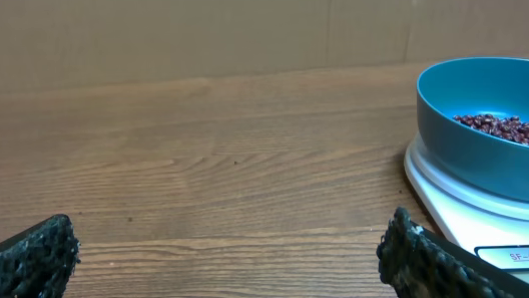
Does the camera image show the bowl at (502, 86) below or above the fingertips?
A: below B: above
B: above
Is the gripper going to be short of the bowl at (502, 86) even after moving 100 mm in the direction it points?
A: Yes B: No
A: Yes
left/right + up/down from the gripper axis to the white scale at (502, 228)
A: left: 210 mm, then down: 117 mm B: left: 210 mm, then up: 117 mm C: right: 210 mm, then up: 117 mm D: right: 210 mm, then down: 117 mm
D: right: 210 mm, then down: 117 mm
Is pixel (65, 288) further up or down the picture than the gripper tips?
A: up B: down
B: down
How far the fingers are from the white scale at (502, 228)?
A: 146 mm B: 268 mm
B: 268 mm
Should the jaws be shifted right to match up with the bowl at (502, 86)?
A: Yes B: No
A: Yes
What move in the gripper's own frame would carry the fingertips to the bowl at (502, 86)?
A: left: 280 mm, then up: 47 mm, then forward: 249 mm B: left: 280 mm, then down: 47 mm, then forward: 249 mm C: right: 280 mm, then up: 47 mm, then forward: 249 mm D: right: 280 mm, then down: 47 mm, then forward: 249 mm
D: right: 280 mm, then down: 47 mm, then forward: 249 mm
